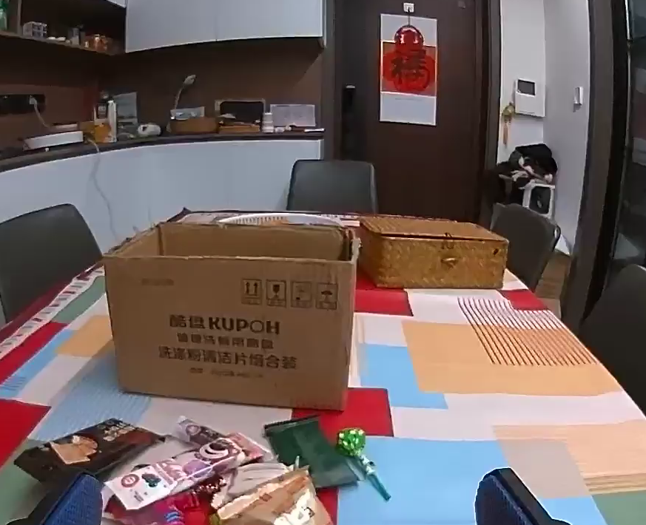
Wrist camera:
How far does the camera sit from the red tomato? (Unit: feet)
I don't see any red tomato in this image.
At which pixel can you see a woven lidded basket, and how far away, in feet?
438,259, 2.5 feet
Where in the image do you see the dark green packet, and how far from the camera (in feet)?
311,452, 1.2 feet
